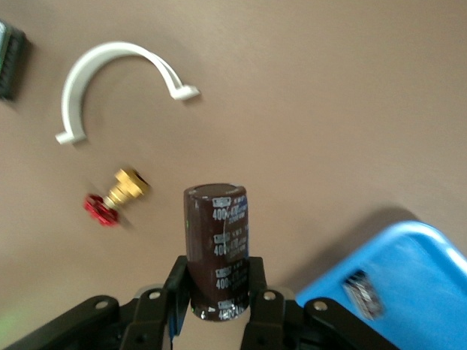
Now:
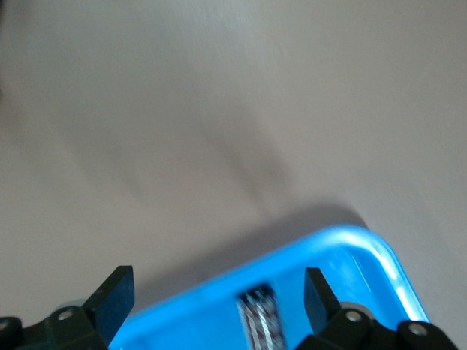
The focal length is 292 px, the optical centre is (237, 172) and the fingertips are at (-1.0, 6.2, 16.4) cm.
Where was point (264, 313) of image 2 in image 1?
[363, 287]
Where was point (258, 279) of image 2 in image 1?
[353, 267]
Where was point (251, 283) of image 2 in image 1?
[351, 271]
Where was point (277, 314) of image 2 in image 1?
[372, 286]
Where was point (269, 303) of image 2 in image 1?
[365, 280]
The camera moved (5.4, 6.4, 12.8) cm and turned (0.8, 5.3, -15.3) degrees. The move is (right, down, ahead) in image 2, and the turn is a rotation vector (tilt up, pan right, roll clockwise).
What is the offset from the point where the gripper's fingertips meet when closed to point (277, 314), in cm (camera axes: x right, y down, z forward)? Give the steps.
Same point in image 1: (372, 286)
Lens distortion: small
Without the rotation = (372, 286) rotated by (-0.8, -5.3, 15.3) degrees = (308, 314)
Shift in x = 308 - 277 = 31 px
Pixels from centre = 308 - 237 = 71 px
Depth = (focal length · move right - pixels from centre · move ahead) / shift = (292 · 5.4 - 71 · 12.8) / 31 = (1576.8 - 908.8) / 31 = 668 / 31 = 21.5 cm
Right of the camera = (x - centre x) · depth / focal length = (277 - 237) · 21.5 / 292 = 2.9 cm
Down from the camera = (y - centre y) · depth / focal length = (314 - 172) · 21.5 / 292 = 10.5 cm
Offset = (right, down, depth) - fingertips = (2.9, 10.5, 21.5) - (-1.0, 6.2, 16.4) = (3.9, 4.3, 5.1) cm
If I closed now, would that point be between the fingertips? no
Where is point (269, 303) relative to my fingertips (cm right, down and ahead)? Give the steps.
Same point in image 1: (365, 280)
Lens distortion: small
Without the rotation = (365, 280) rotated by (-0.8, -5.3, 15.3) degrees = (303, 307)
Shift in x = 303 - 269 = 34 px
Pixels from centre = 303 - 237 = 66 px
Depth = (focal length · move right - pixels from centre · move ahead) / shift = (292 · 5.4 - 66 · 12.8) / 34 = (1576.8 - 844.8) / 34 = 732 / 34 = 21.5 cm
Right of the camera = (x - centre x) · depth / focal length = (269 - 237) · 21.5 / 292 = 2.4 cm
Down from the camera = (y - centre y) · depth / focal length = (303 - 172) · 21.5 / 292 = 9.6 cm
Offset = (right, down, depth) - fingertips = (2.4, 9.6, 21.5) - (-1.0, 6.2, 16.4) = (3.4, 3.4, 5.1) cm
If I closed now, would that point be between the fingertips? no
